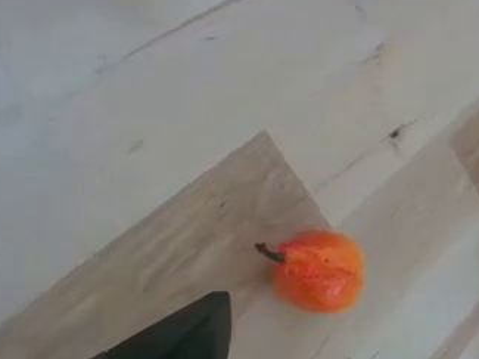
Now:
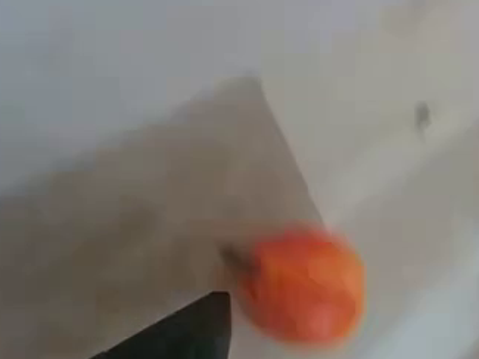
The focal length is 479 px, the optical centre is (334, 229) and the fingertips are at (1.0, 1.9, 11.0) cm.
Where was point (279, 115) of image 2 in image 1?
[286, 154]
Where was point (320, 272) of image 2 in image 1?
[328, 258]
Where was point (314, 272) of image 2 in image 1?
[323, 259]
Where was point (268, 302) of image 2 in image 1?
[294, 283]
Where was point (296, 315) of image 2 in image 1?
[316, 292]
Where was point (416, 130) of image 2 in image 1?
[391, 146]
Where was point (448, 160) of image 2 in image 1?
[423, 164]
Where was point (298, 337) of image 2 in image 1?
[319, 308]
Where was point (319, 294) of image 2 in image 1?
[330, 275]
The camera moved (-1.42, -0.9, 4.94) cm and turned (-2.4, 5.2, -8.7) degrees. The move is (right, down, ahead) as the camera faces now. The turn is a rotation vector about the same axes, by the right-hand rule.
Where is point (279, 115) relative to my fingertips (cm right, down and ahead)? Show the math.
Same point in image 1: (286, 154)
Lens distortion: small
Corrected for the turn = (286, 154) rotated by (2.4, -5.2, 8.7) degrees = (255, 122)
Shift in x = 255 - 279 = -24 px
Pixels from centre = 255 - 334 = -79 px
Depth = (focal length * move right - pixels from centre * move ahead) / shift = (479 * (-1.42) - (-79) * 4.94) / (-24) = (-680.18 - (-390.26)) / (-24) = -289.92 / (-24) = 12.1 cm
Right of the camera = (x - centre x) * depth / focal length = (279 - 334) * 12.1 / 479 = -1.4 cm
Down from the camera = (y - centre y) * depth / focal length = (115 - 229) * 12.1 / 479 = -2.9 cm
From the fingertips = (right, down, depth) - fingertips = (-1.4, -2.9, 12.1) - (1.0, 1.9, 11.0) = (-2.4, -4.8, 1.1) cm
Between the fingers? no
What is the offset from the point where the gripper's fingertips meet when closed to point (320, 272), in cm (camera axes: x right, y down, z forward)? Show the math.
Same point in image 1: (328, 258)
Lens distortion: small
Corrected for the turn = (328, 258) rotated by (2.4, -5.2, 8.7) degrees = (282, 234)
Shift in x = 282 - 320 = -38 px
Pixels from centre = 282 - 334 = -52 px
Depth = (focal length * move right - pixels from centre * move ahead) / shift = (479 * (-1.42) - (-52) * 4.94) / (-38) = (-680.18 - (-256.88)) / (-38) = -423.3 / (-38) = 11.1 cm
Right of the camera = (x - centre x) * depth / focal length = (320 - 334) * 11.1 / 479 = -0.3 cm
Down from the camera = (y - centre y) * depth / focal length = (272 - 229) * 11.1 / 479 = 1.0 cm
From the fingertips = (right, down, depth) - fingertips = (-0.3, 1.0, 11.1) - (1.0, 1.9, 11.0) = (-1.3, -0.9, 0.1) cm
Between the fingers? yes
